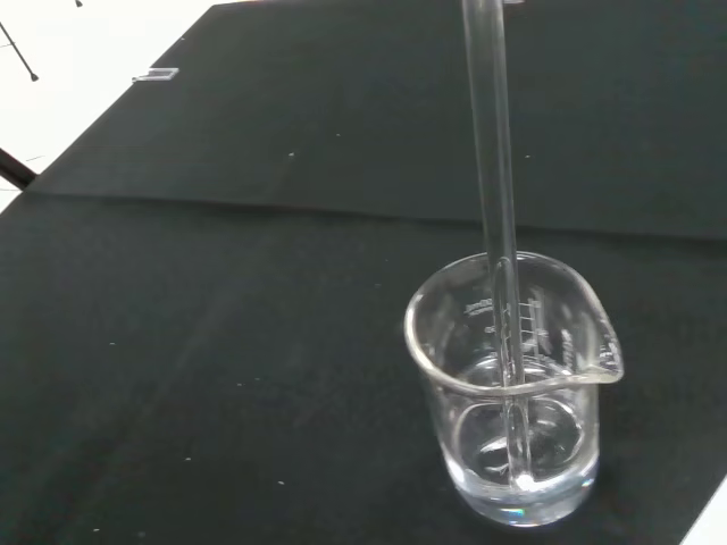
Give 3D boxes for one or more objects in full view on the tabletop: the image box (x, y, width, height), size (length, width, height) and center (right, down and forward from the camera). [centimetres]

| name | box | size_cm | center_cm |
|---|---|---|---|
| clear glass beaker | [404, 252, 218, 275] | [6.7, 6.5, 9.9] | [6.0, 5.0, 27.5] |

